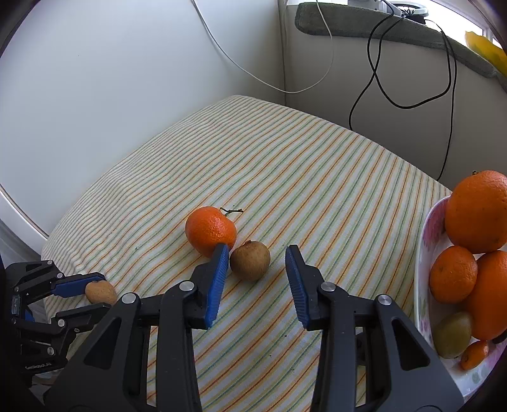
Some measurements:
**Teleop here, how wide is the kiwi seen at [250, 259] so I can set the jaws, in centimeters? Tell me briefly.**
The kiwi seen at [250, 259] measures 2.6 cm across.

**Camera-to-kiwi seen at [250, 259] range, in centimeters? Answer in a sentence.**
The kiwi seen at [250, 259] has a depth from the camera of 11.7 cm.

